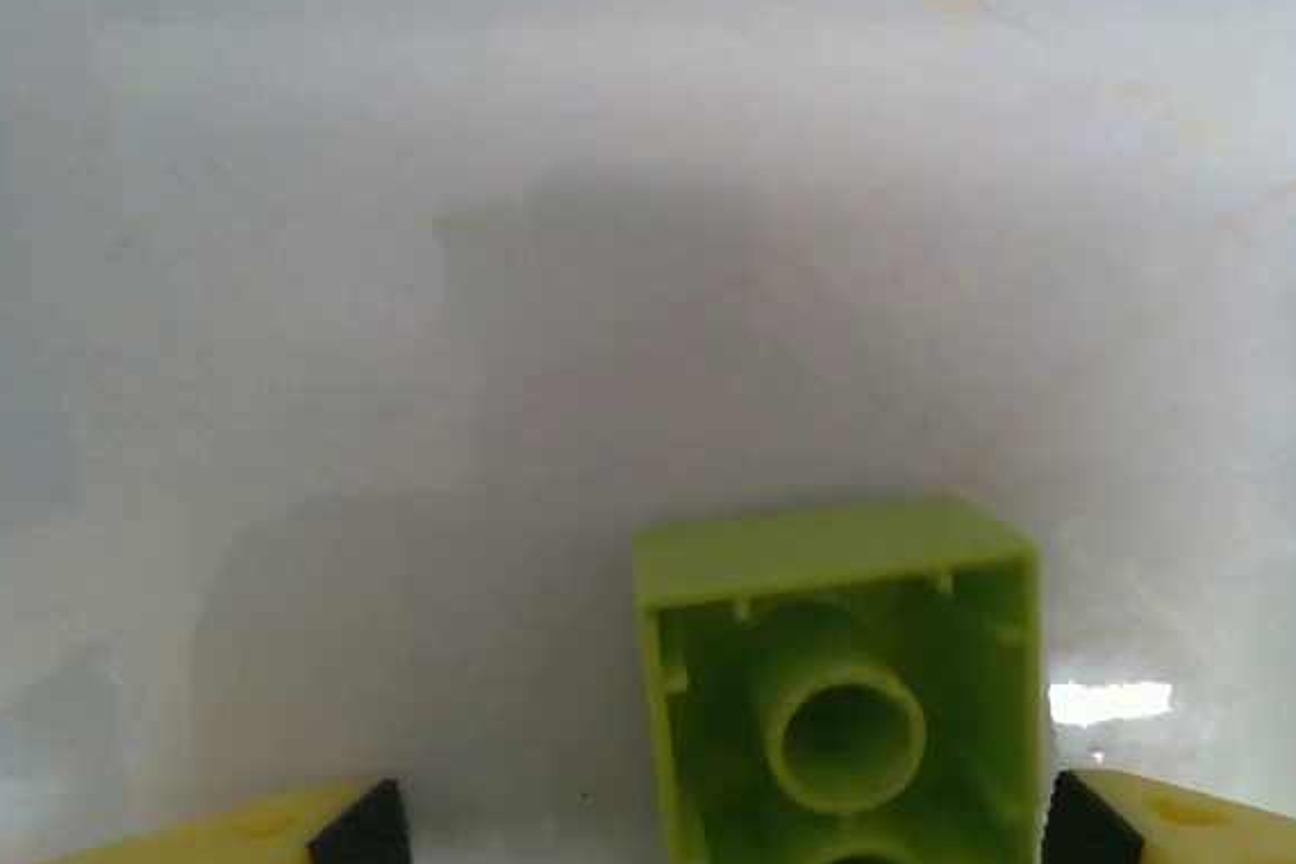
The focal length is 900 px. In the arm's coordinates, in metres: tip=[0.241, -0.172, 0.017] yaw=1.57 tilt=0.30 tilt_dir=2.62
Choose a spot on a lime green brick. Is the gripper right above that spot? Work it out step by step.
Lime green brick: pixel (842, 758)
Where the gripper would land: (720, 815)
Offset right in the image ≈ 0.009 m
Offset up in the image ≈ 0.013 m
Image right, in the arm's axes = (cos(yaw), sin(yaw)) = (cos(1.57), sin(1.57)) = (0.001, 1.000)
Image up, in the arm's axes = (-sin(yaw), cos(yaw)) = (-1.000, 0.001)
Move = offset right × image right + offset up × image up = 0.009 × (0.001, 1.000) + 0.013 × (-1.000, 0.001) = (-0.013, 0.009) m
New position = tip + move = (0.241, -0.172) + (-0.013, 0.009) = (0.228, -0.163) m
Distance to move = √((-0.013)² + 0.009²) = 0.016 m
Lined up (within 0.02 m)? 0.016 < 0.02, so yes
